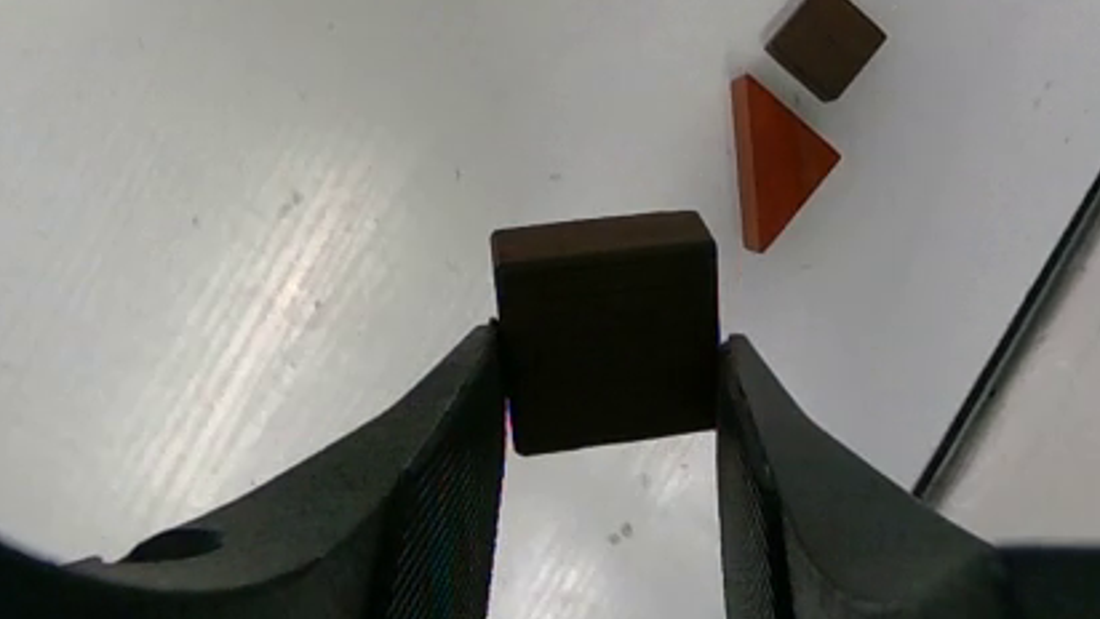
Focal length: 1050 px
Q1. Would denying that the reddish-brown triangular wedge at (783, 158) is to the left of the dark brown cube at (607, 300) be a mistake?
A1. no

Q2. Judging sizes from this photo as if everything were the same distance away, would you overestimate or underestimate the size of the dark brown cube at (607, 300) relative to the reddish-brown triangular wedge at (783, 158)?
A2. overestimate

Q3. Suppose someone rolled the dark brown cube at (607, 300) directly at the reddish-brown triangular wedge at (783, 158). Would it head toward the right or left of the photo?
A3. right

